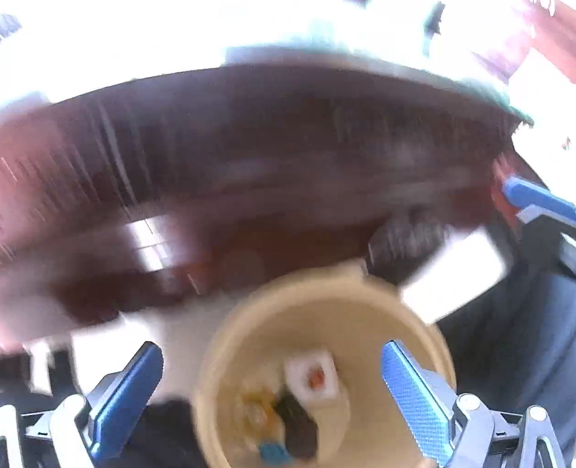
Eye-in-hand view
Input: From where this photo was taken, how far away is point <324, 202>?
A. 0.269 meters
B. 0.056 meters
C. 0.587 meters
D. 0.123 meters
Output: A
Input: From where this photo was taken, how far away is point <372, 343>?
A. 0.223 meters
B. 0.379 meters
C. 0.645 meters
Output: B
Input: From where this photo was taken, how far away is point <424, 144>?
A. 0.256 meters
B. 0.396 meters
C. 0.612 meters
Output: A
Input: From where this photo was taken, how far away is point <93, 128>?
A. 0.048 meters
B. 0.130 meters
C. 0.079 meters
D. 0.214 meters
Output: B
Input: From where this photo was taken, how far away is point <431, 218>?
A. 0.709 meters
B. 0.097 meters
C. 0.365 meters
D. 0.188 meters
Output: C
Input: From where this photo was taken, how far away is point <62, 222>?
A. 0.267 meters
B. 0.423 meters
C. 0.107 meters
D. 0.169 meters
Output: D
